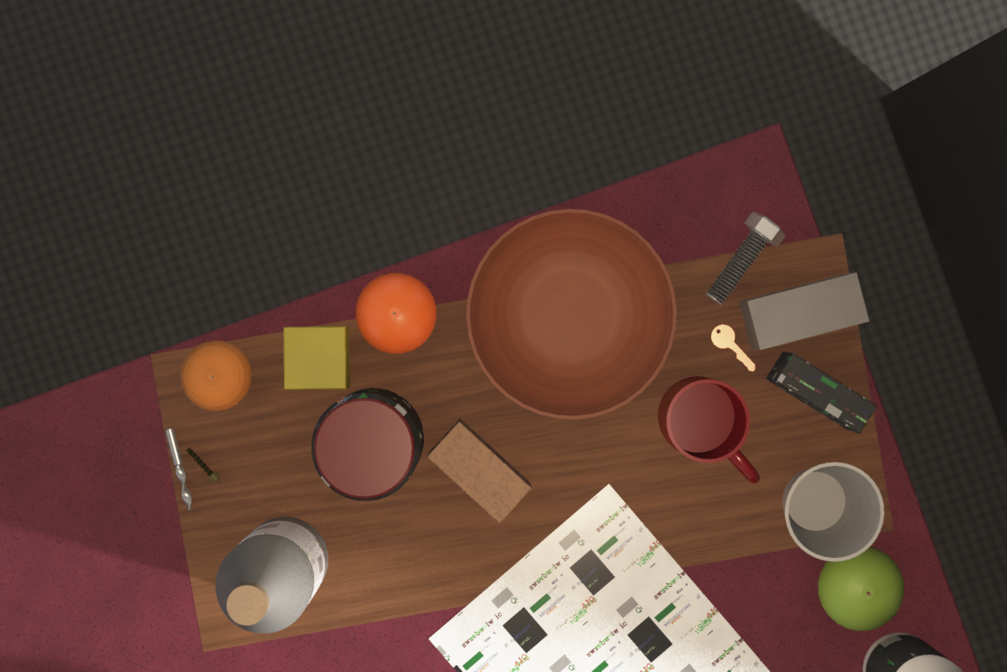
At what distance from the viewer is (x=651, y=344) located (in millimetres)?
1878

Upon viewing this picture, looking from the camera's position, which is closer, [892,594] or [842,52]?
[892,594]

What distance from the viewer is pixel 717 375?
190.0cm

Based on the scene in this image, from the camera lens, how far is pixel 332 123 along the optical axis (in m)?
2.538

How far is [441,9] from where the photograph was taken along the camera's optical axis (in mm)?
2537

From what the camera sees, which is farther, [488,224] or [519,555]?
[488,224]

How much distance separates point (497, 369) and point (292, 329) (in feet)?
0.595

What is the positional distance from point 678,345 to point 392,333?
257 mm

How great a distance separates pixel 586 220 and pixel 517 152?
684 mm

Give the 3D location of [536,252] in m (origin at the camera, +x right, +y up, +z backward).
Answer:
(0.029, 0.073, -1.887)

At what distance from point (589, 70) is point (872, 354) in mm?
473

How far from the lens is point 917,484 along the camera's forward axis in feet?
8.353

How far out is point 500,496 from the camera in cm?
183.5

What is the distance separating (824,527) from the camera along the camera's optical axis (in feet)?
6.225

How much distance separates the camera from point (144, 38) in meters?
2.536

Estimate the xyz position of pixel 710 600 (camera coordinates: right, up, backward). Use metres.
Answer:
(0.183, -0.234, -1.902)

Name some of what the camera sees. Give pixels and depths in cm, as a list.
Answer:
- cup (833, 511): 189.7 cm
- jar (367, 444): 174.8 cm

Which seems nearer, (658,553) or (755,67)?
(658,553)
